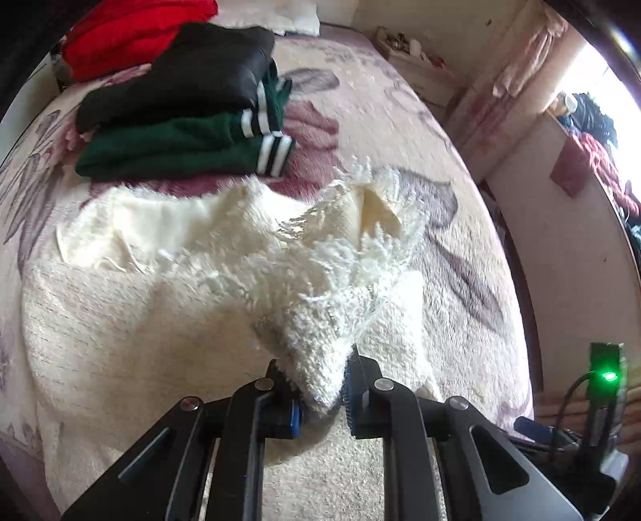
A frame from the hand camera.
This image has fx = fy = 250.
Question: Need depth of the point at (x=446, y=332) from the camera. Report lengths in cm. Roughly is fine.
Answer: 24

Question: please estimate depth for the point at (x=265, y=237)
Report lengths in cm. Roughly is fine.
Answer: 20

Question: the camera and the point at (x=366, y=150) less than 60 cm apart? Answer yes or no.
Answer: Yes.

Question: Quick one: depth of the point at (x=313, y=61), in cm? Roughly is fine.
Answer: 52

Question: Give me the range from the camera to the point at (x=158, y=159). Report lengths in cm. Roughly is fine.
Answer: 23

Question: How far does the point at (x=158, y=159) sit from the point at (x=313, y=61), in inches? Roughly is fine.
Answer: 23

